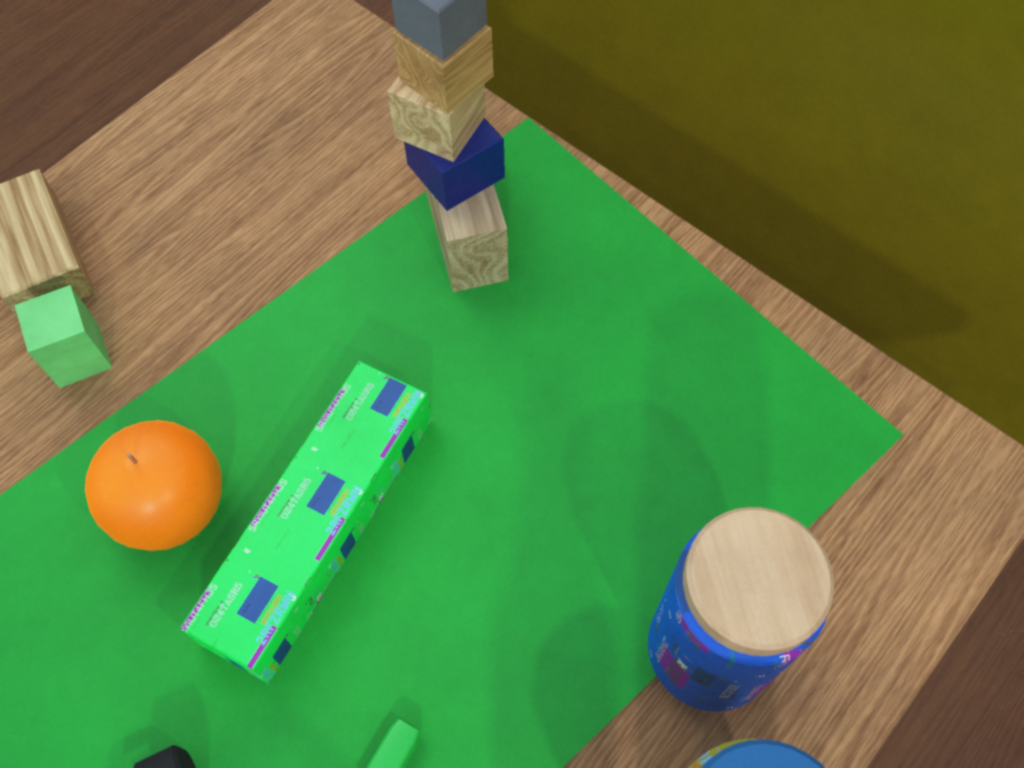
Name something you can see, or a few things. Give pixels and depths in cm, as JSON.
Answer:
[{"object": "jar", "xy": [739, 608], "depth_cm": 43.7}]

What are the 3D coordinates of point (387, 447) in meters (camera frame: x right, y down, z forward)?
(-0.070, 0.036, 0.584)

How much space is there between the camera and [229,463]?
62.1 centimetres

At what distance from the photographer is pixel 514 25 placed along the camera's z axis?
98.0 cm

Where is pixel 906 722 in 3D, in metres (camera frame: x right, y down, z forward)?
(0.471, 0.404, 1.247)

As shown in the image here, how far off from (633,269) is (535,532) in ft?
0.62

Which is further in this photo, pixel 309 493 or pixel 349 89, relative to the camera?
pixel 349 89

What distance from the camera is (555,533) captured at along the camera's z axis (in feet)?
1.97

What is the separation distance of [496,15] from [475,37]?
1.567ft

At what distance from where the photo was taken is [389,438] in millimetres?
586

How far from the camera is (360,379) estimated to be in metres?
0.60

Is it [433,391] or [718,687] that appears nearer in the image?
[718,687]

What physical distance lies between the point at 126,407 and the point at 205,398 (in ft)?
0.16

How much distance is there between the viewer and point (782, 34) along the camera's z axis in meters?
0.76

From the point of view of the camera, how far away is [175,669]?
0.57 metres

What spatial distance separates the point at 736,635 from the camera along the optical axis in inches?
17.01

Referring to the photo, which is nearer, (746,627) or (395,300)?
(746,627)

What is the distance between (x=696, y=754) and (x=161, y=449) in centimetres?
32.5
